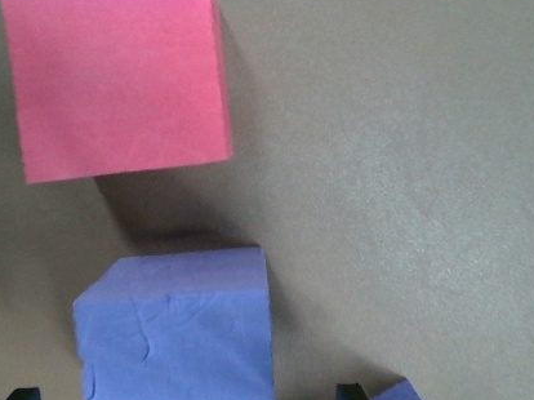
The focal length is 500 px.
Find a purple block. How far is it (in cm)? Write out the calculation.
Position in the image: (173, 327)
Edge pixels: (84, 370), (272, 357)
Size in the image = sqrt((272 - 84)**2 + (370 - 357)**2) = 188 px
Actual size ~ 5.6 cm
Distance = focal length * actual size / size in the image = 500 * 5.6 / 188 = 14.9 cm
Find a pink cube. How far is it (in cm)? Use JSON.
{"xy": [115, 47], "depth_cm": 13.7}
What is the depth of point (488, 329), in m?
0.205
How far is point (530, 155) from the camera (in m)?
0.194
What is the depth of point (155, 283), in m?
0.161
